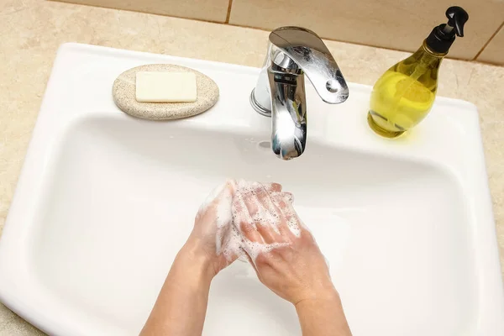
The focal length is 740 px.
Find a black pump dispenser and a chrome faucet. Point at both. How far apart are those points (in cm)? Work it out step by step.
Black pump dispenser: at (448, 30), depth: about 82.4 cm
Chrome faucet: at (291, 86), depth: about 84.7 cm
Gap in the image plane: about 18.3 cm
Depth gap = 84.7 - 82.4 = 2.3 cm
Straight-line distance = sqrt(gap in the image plane^2 + depth gap^2) = sqrt(18.3^2 + 2.3^2) = 18.4 cm
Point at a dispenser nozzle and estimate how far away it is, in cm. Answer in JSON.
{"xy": [457, 18], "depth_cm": 79.5}
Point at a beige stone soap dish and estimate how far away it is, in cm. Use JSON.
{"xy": [163, 107], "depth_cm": 90.1}
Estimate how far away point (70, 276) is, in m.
0.856
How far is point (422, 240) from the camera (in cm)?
95.2
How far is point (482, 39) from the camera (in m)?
1.018
